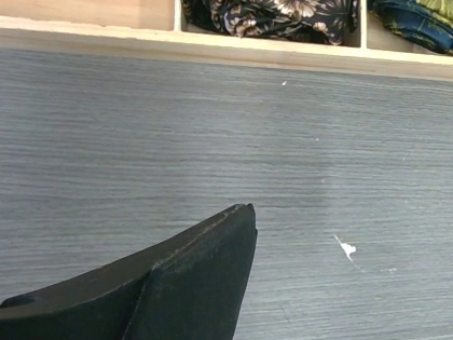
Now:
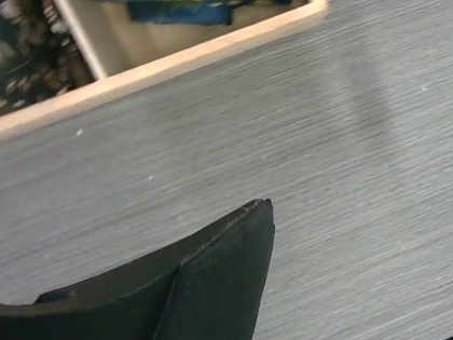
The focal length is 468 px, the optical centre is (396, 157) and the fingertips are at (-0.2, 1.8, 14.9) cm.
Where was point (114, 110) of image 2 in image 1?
[318, 79]
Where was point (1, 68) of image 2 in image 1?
[336, 9]
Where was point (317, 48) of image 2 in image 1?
out of view
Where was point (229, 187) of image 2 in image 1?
[369, 171]
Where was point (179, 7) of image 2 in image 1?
[433, 26]
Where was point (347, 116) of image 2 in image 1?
out of view
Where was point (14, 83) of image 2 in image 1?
[337, 21]
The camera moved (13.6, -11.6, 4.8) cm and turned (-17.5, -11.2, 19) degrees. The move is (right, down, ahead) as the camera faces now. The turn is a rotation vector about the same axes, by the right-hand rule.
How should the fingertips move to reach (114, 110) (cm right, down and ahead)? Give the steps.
In image 1: (318, 79)
Lens distortion: small
Corrected for the turn = (318, 79) rotated by (17.5, 11.2, -19) degrees = (359, -57)
Shift in x = 359 - 114 = 245 px
Pixels from centre = 359 - 396 = -37 px
Depth = (focal length * move right - pixels from centre * move ahead) / shift = (468 * 13.6 - (-37) * 4.8) / 245 = (6364.8 - (-177.6)) / 245 = 6542.4 / 245 = 26.7 cm
Right of the camera ≈ -16.3 cm
Down from the camera ≈ -2.7 cm
From the fingertips = (right, down, depth) - fingertips = (-16.3, -2.7, 26.7) - (-0.2, 1.8, 14.9) = (-16.1, -4.5, 11.8) cm
Is that point where the fingertips would close? no
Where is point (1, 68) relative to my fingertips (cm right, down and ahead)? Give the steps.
In image 1: (336, 9)
Lens distortion: small
Corrected for the turn = (336, 9) rotated by (17.5, 11.2, -19) degrees = (348, -146)
Shift in x = 348 - 1 = 347 px
Pixels from centre = 348 - 396 = -48 px
Depth = (focal length * move right - pixels from centre * move ahead) / shift = (468 * 13.6 - (-48) * 4.8) / 347 = (6364.8 - (-230.4)) / 347 = 6595.2 / 347 = 19.0 cm
Right of the camera ≈ -16.3 cm
Down from the camera ≈ -3.7 cm
From the fingertips = (right, down, depth) - fingertips = (-16.3, -3.7, 19.0) - (-0.2, 1.8, 14.9) = (-16.1, -5.5, 4.1) cm
Is that point where the fingertips would close? no
